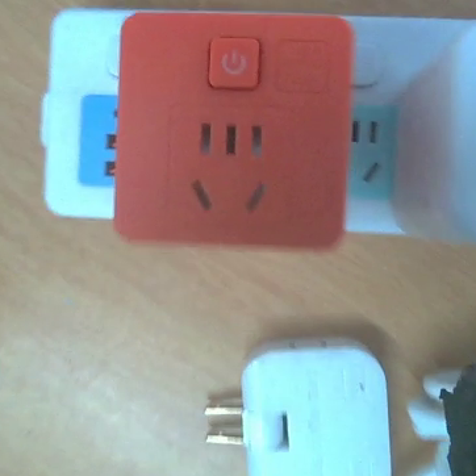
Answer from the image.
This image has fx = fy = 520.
Pushed sideways the long way to the frame's border, which border does the white adapter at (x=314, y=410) hit, left or right? Answer in JSON.

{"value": "left"}

Is the pixel column number of the white adapter higher than that of the image's centre column? Answer in JSON.

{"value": "yes"}

